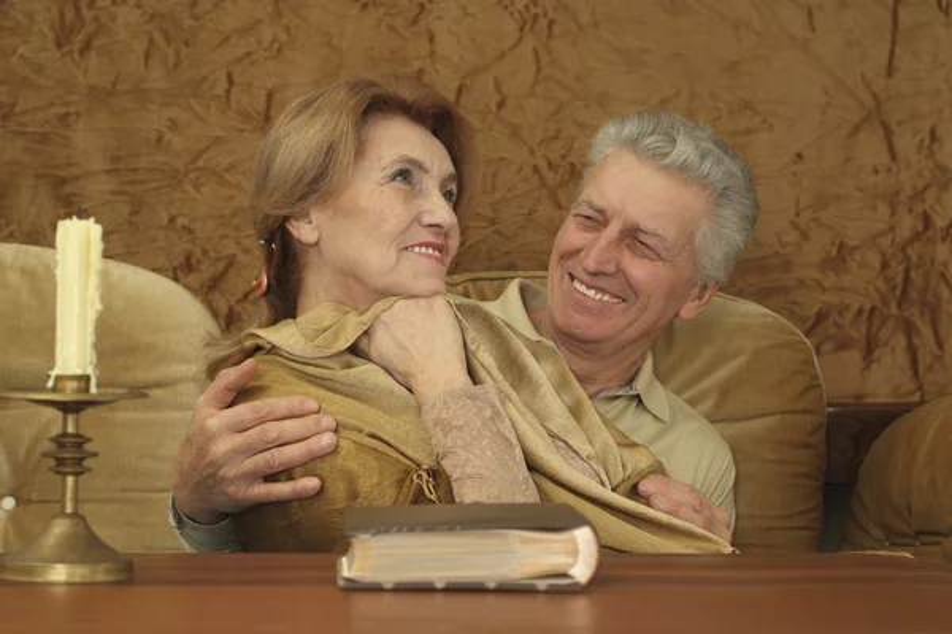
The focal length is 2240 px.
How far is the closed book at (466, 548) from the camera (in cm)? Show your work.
Edges: (339, 558), (599, 556)
Real size ≈ 18.3 cm
Size in the image = √((599 - 339)² + (558 - 556)²) = 260 px
Distance from the camera = focal length × real size / size in the image = 2240 × 18.3 / 260 = 157.7 cm
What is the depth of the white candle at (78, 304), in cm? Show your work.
Edges: (82, 218), (73, 377)
Real size ≈ 11.3 cm
Size in the image = √((82 - 73)² + (377 - 218)²) = 159 px
Distance from the camera = focal length × real size / size in the image = 2240 × 11.3 / 159 = 159.2 cm
